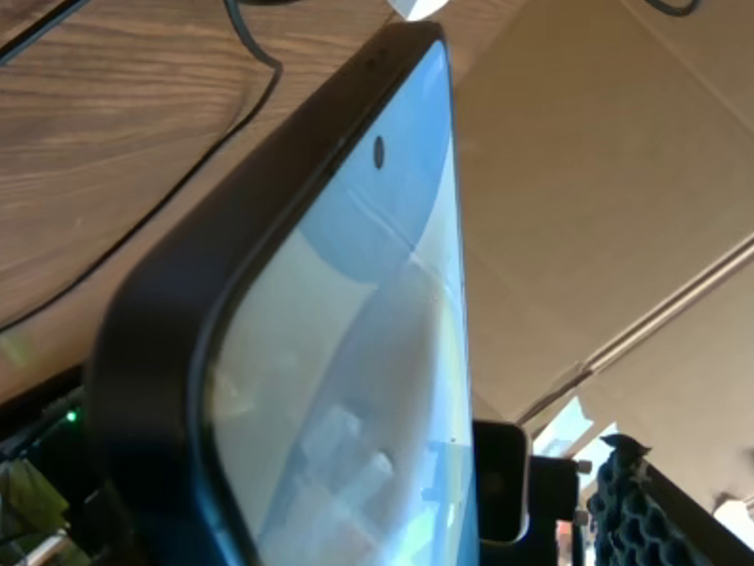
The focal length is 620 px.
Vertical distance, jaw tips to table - 191 millimetres
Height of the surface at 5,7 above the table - 0 millimetres
